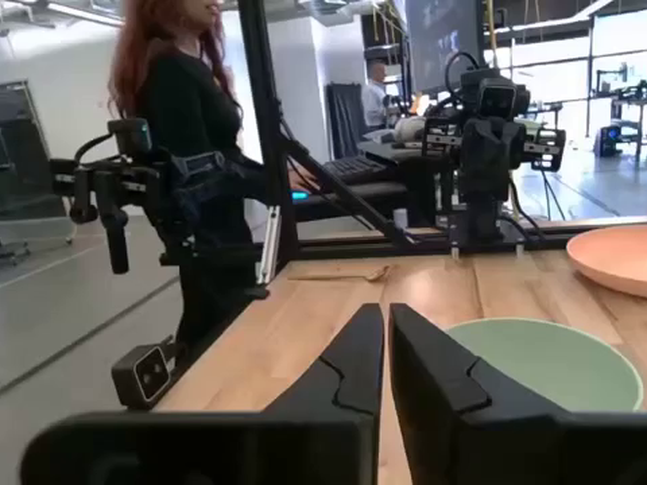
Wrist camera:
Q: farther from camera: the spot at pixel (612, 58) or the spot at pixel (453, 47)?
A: spot at pixel (612, 58)
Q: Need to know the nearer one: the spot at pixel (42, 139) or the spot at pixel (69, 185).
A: spot at pixel (69, 185)
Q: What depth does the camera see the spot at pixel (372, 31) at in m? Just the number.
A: 5.15
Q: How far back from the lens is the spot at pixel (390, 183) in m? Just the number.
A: 1.15
